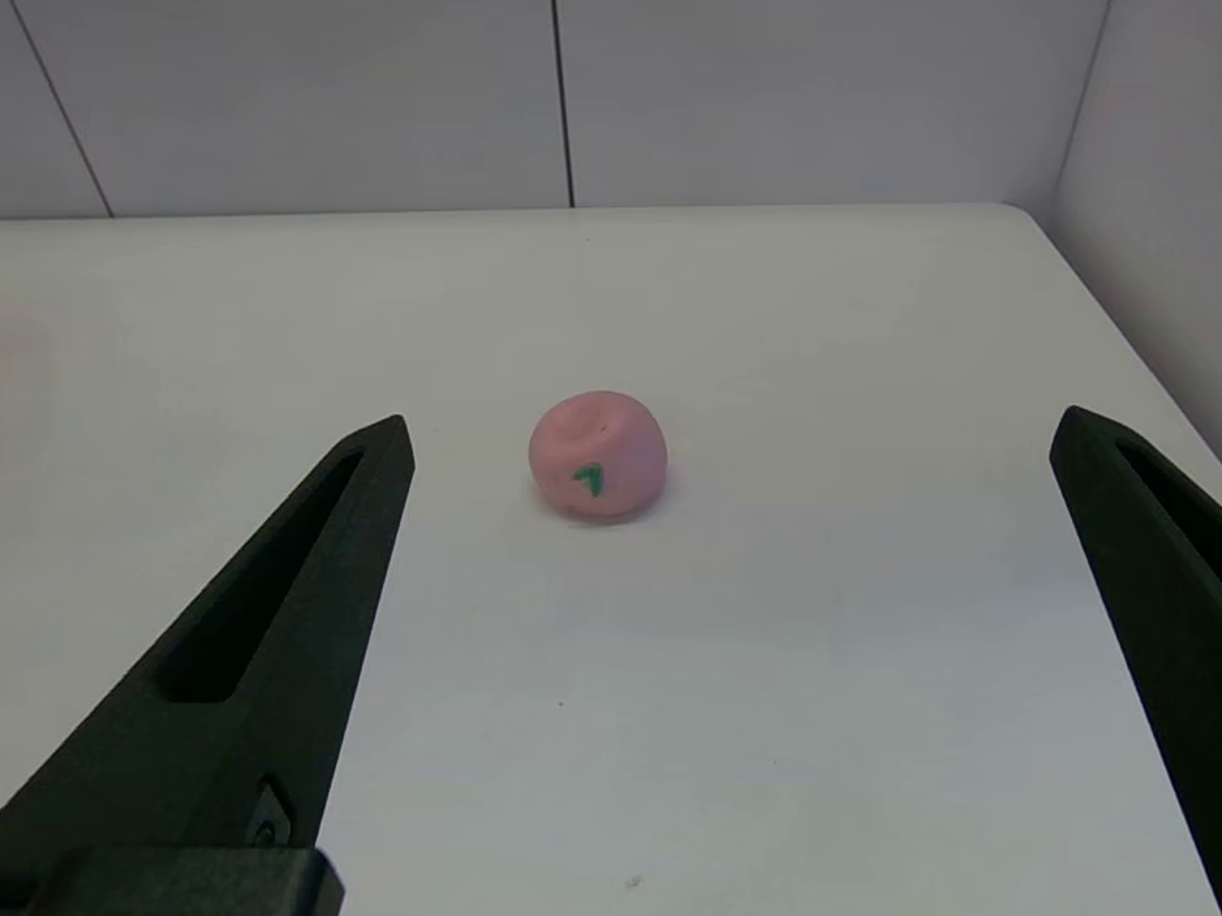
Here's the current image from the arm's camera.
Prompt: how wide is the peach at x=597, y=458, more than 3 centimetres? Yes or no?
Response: yes

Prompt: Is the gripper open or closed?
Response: The gripper is open.

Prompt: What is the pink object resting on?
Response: a white surface

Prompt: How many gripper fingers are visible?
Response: Two gripper fingers are visible.

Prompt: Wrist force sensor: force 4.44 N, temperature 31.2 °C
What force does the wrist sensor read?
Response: The wrist sensor reads 4.44 N.

